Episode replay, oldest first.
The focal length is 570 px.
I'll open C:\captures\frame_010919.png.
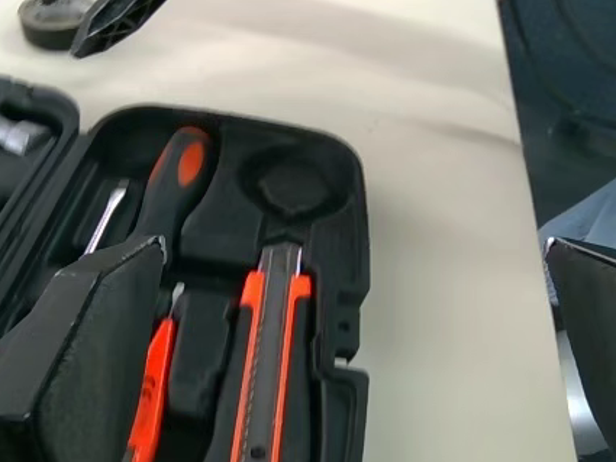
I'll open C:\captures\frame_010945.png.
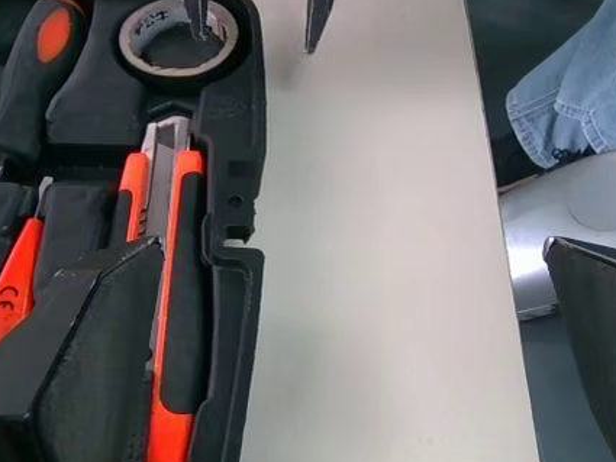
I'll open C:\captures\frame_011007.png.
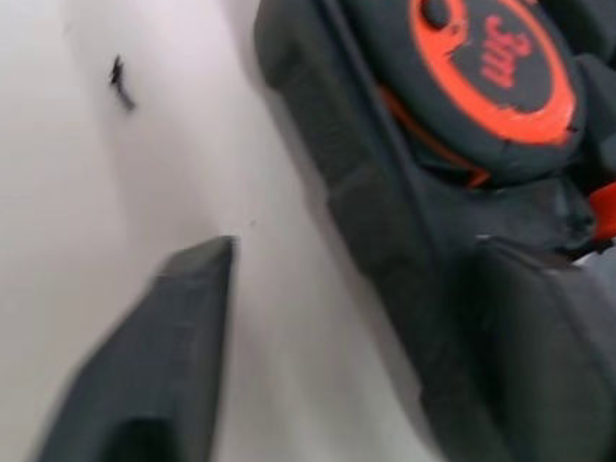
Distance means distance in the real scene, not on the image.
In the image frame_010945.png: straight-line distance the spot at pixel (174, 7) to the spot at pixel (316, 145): 9 cm
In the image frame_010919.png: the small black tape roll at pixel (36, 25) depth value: 37 cm
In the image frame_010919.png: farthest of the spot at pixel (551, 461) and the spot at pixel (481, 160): the spot at pixel (481, 160)
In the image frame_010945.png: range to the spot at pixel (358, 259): 21 cm
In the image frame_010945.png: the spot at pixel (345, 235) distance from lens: 22 cm
